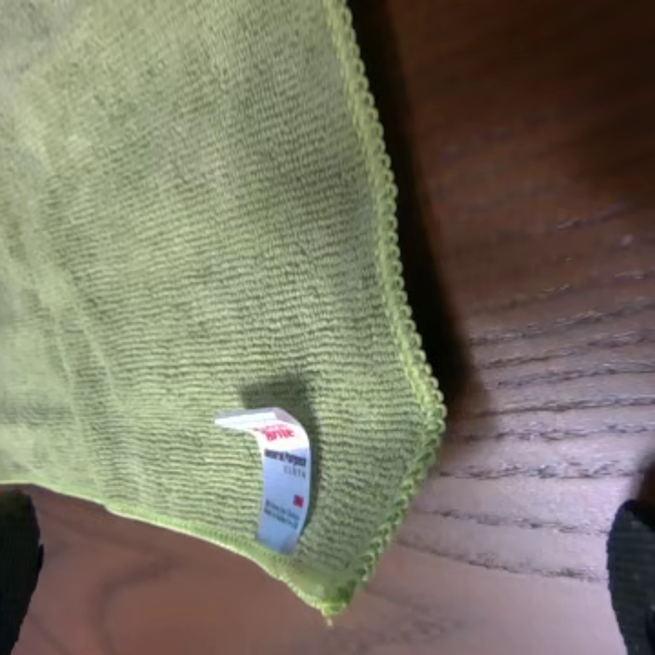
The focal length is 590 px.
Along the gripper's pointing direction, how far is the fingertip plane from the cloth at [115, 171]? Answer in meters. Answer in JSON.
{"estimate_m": 0.089}

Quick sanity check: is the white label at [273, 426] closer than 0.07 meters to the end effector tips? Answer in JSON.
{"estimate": true}

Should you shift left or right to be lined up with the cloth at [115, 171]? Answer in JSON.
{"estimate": "left"}

